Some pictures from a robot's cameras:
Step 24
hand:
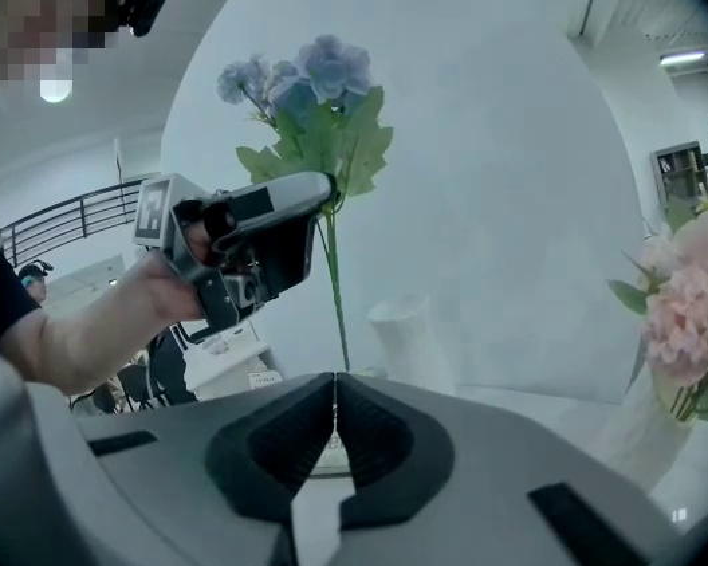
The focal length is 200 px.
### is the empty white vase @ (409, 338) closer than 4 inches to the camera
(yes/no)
no

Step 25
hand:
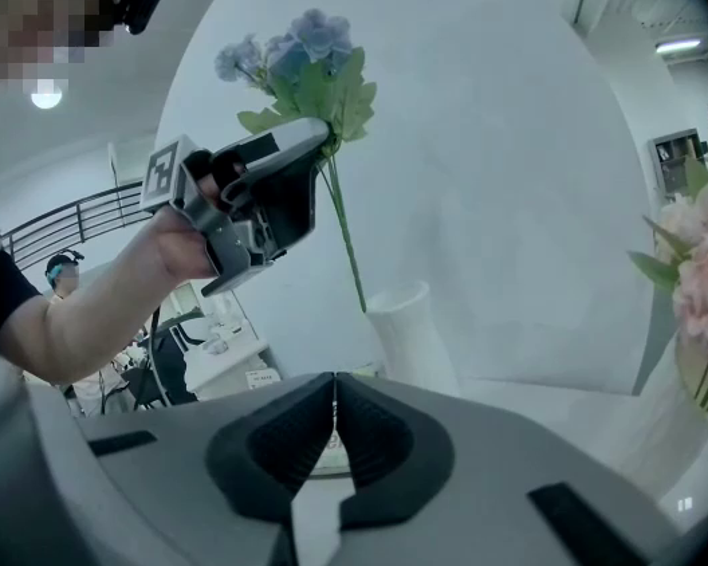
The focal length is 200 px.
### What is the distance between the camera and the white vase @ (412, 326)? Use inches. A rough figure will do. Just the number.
8

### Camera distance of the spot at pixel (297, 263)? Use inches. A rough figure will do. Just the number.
22

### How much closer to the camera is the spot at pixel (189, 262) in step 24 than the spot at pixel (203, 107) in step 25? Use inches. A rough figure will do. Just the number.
19

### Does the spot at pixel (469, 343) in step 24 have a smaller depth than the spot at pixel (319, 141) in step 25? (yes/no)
no

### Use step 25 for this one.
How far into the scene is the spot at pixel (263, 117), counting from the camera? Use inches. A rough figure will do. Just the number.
6

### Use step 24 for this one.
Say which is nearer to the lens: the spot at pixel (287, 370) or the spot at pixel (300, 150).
spot at pixel (300, 150)

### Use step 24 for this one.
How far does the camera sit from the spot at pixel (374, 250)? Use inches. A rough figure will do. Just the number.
15

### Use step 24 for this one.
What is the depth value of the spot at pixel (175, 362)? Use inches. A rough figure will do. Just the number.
58

